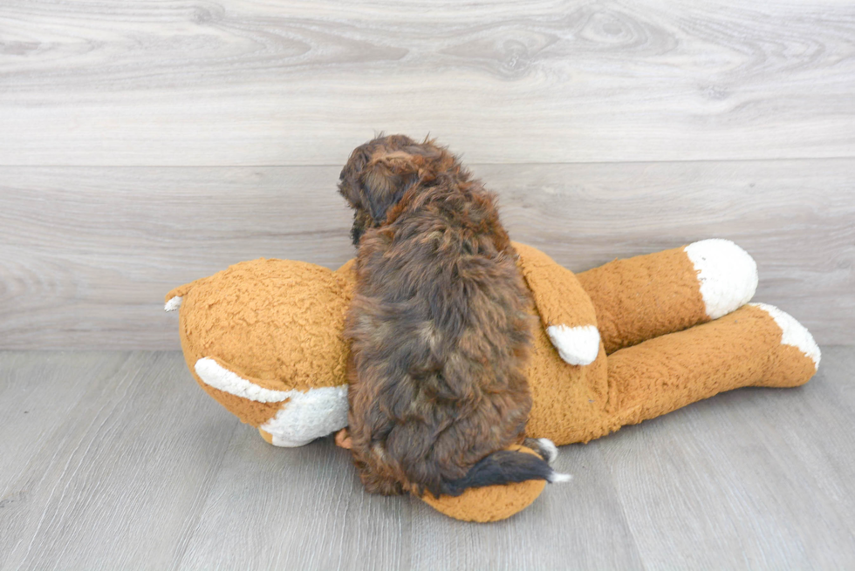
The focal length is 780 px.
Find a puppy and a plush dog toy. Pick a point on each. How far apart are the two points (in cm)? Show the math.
Puppy: pixel (434, 329), depth ≈ 57.8 cm
Plush dog toy: pixel (569, 365), depth ≈ 67.4 cm
Difference in the image plane ≈ 12.3 cm
Depth difference = 67.4 - 57.8 = 9.6 cm
Distance = sqrt(difference in the image plane^2 + depth difference^2) = sqrt(12.3^2 + 9.6^2) = 15.6 cm
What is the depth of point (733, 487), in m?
0.65
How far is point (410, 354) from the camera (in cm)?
57.9
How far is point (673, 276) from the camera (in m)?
0.75
